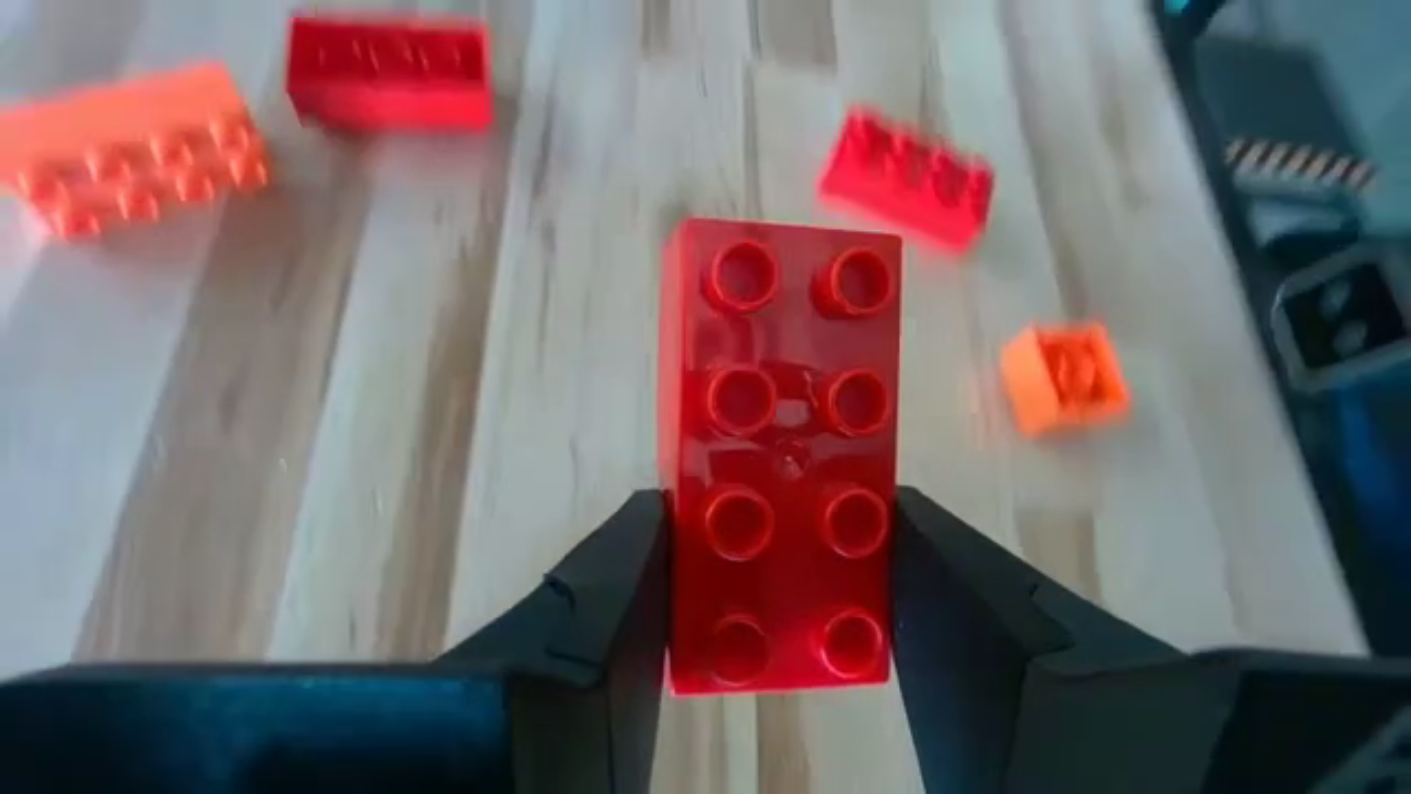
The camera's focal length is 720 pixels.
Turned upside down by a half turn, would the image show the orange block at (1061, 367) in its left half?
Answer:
yes
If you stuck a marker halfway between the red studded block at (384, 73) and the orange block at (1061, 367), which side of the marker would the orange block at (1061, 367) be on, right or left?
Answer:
right
